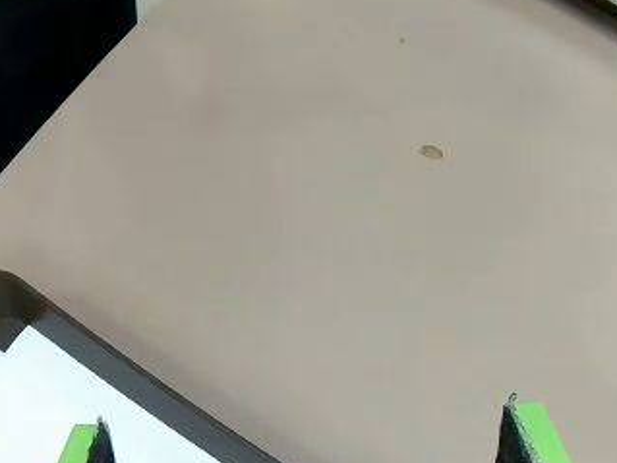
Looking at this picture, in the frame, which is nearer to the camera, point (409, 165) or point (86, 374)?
point (86, 374)

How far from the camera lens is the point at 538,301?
1.461 ft

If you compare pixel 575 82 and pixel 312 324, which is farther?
pixel 575 82

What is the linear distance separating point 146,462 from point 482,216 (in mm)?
268

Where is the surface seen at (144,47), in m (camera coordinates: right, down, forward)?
(-0.121, -0.137, 0.498)

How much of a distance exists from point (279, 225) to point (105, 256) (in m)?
0.114

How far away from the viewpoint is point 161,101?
48.1cm

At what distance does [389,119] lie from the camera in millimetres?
489

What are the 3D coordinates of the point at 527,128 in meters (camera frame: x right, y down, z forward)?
(0.162, -0.075, 0.496)

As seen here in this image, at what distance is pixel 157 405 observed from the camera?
0.396 meters

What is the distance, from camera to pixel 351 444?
40.1 cm

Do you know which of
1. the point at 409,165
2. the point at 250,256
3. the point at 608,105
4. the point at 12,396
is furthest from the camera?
the point at 608,105

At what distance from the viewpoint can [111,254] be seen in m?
0.435

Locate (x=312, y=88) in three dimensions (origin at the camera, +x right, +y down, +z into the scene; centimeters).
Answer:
(0.3, -10.2, 49.5)

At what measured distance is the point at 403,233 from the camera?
456 mm

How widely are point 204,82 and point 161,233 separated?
0.120 m

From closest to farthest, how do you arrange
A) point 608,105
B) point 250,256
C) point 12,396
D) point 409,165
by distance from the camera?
point 12,396, point 250,256, point 409,165, point 608,105

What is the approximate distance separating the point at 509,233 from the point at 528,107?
4.20 inches

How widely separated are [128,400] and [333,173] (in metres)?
0.199

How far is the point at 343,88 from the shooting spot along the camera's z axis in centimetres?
49.7

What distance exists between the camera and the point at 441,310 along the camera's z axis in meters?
0.438

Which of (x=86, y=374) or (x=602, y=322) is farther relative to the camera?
(x=602, y=322)

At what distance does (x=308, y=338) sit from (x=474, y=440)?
0.121m
